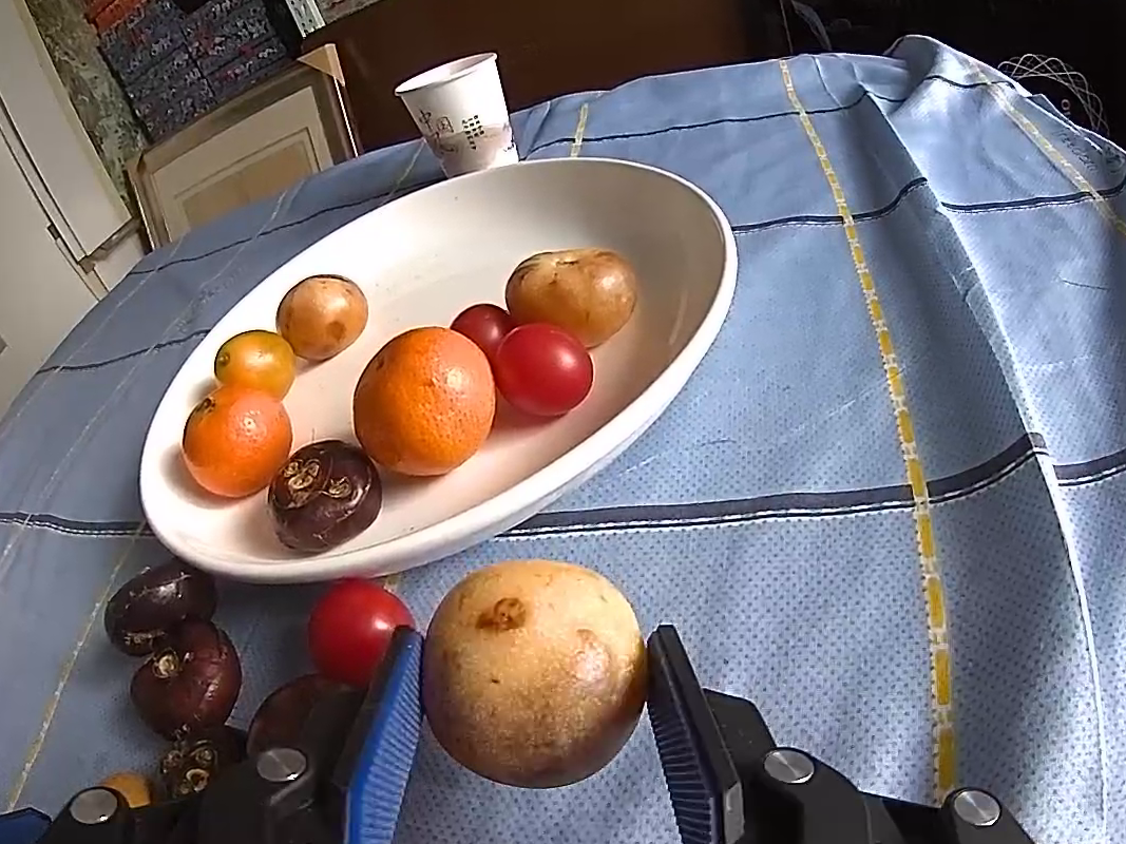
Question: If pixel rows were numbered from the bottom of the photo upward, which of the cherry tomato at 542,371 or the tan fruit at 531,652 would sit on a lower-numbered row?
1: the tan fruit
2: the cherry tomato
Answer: 1

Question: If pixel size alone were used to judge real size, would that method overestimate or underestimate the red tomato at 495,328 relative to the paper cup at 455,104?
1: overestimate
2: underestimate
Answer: 1

